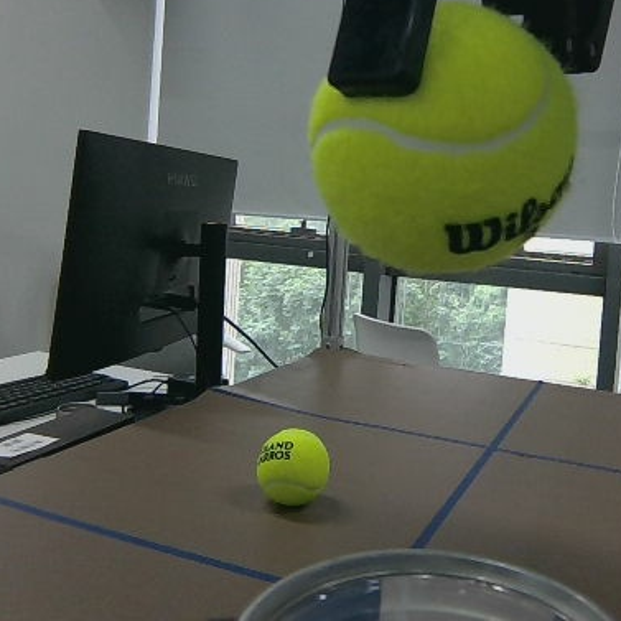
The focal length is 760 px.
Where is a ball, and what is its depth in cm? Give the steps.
Pixel: (438, 177)
Edge pixels: (335, 223), (562, 70)
Apparent size = sqrt((562 - 335)^2 + (223 - 70)^2) = 274 px
True size ≈ 6.8 cm
Depth = focal length * true size / apparent size = 760 * 6.8 / 274 = 18.9 cm
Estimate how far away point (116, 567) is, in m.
0.571
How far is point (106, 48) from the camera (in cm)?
255.4
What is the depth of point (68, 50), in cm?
239.9
